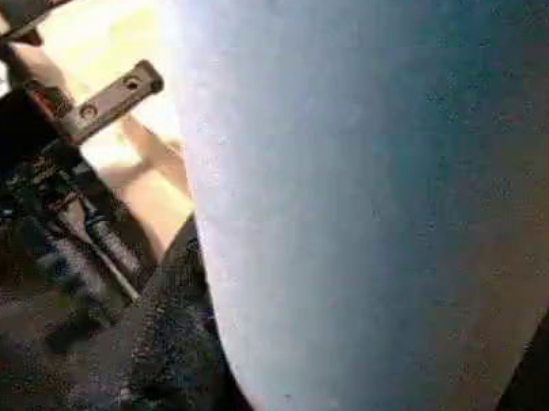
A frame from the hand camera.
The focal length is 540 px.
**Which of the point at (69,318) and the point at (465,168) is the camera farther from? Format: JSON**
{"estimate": "point at (69,318)"}

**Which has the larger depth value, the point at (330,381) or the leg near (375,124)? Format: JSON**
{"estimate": "point at (330,381)"}

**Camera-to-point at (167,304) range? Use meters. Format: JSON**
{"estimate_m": 0.081}

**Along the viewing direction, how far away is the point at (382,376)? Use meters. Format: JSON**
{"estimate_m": 0.063}

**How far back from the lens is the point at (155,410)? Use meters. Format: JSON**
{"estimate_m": 0.068}

